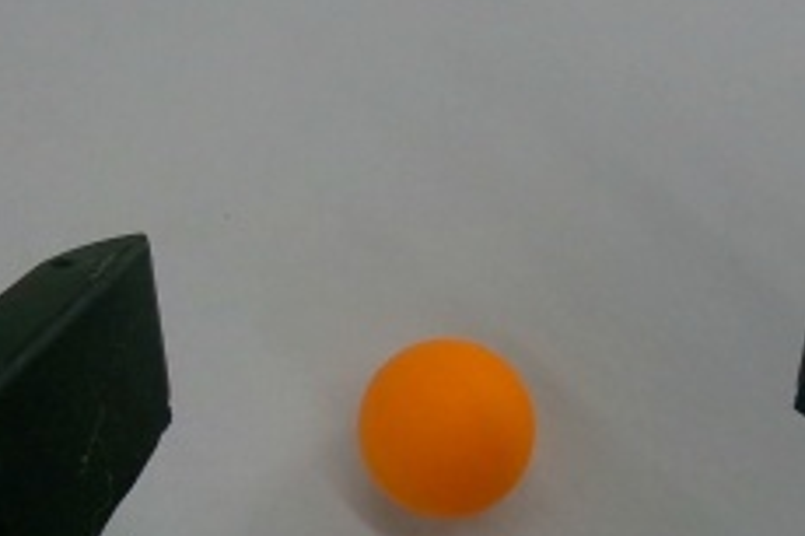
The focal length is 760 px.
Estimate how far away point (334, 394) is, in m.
0.195
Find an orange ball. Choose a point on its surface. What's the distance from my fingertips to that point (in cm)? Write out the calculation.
Where the fingertips would meet: pixel (489, 331), depth ≈ 11.2 cm
Orange ball: pixel (449, 404), depth ≈ 16.0 cm
Ahead = object depth − fingertip depth = 16.0 − 11.2 = 4.8 cm
Right of the fingertips ≈ -0.5 cm
Down from the fingertips ≈ 1.8 cm
Straight-line distance = √(ahead² + right² + down²) = √(4.8² + (-0.5)² + 1.8²) = 5.2 cm
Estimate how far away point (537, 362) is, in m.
0.202
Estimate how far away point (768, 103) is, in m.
0.247
